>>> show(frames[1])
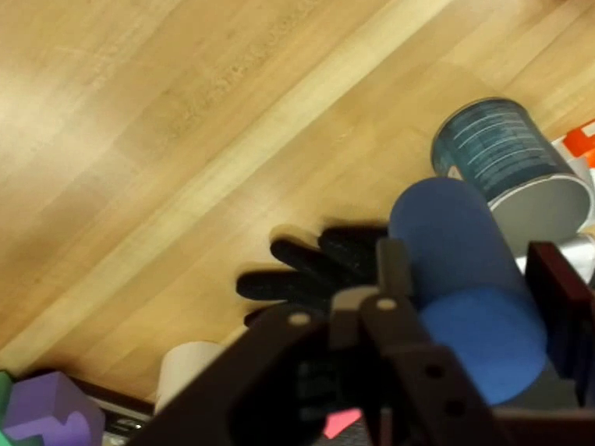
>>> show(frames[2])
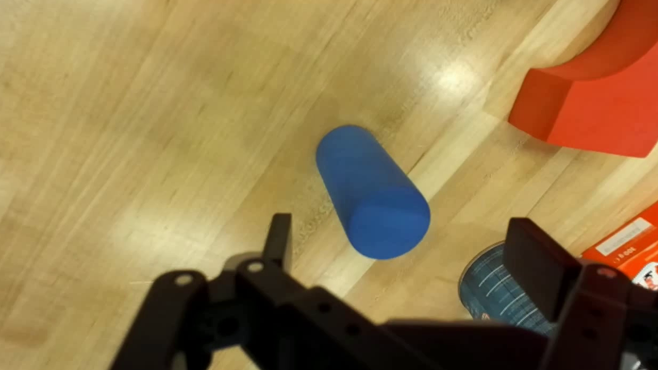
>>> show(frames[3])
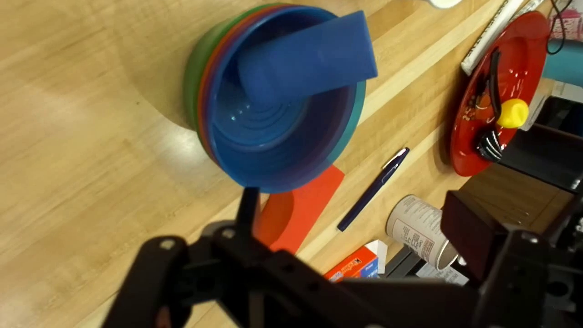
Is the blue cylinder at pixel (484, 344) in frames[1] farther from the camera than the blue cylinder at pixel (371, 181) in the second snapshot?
no
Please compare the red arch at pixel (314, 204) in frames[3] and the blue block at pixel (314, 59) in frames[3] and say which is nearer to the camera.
the blue block
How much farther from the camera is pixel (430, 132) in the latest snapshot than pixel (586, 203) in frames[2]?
189 millimetres
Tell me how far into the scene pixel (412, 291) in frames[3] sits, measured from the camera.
91 millimetres
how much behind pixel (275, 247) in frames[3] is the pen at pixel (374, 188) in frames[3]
124 millimetres
